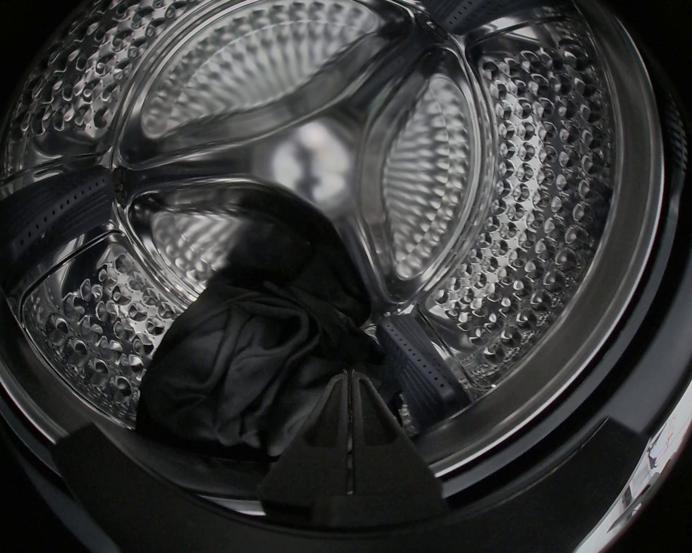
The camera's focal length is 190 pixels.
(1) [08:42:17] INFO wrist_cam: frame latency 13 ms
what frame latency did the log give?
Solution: 13 ms
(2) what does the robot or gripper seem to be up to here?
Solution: loading or unloading laundry
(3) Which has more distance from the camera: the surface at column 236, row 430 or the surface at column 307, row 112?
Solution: The surface at column 307, row 112.
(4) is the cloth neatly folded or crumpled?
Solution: crumpled in a heap
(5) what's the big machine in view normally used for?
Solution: it's used for washing or drying clothes.
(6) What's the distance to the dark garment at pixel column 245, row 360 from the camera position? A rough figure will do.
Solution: 123 mm.
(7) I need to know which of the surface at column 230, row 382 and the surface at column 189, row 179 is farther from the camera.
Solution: The surface at column 189, row 179.
